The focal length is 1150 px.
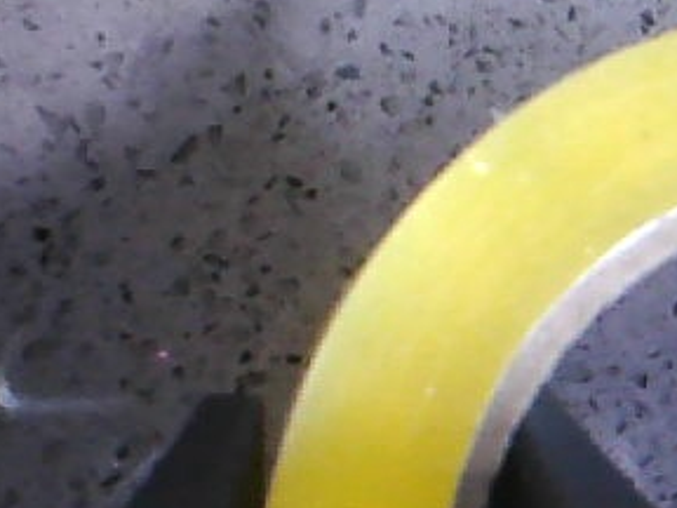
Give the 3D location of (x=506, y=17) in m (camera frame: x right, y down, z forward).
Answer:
(0.024, -0.033, 0.159)

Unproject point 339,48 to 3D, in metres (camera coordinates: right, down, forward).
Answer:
(0.000, -0.028, 0.156)

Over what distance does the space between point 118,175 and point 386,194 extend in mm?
35

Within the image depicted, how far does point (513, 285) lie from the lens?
0.091m

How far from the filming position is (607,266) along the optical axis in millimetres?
91

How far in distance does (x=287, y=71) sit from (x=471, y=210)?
0.069 metres

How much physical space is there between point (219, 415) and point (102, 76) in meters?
0.066

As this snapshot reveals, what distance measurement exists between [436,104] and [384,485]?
77mm

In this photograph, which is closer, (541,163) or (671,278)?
(541,163)

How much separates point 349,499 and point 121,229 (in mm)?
70

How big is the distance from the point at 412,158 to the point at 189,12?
36 millimetres

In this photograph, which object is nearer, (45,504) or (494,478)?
(494,478)

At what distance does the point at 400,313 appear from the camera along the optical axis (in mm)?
92

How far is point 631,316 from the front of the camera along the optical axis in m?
0.158

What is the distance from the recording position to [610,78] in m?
0.092

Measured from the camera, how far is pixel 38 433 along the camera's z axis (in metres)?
0.148

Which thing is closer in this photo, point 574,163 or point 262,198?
point 574,163

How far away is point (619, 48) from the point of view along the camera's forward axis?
0.161 m

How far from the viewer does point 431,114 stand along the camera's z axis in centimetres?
15.7

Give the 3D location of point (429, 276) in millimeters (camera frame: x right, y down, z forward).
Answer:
(7, 2, 92)

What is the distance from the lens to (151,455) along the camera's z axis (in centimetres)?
15.0
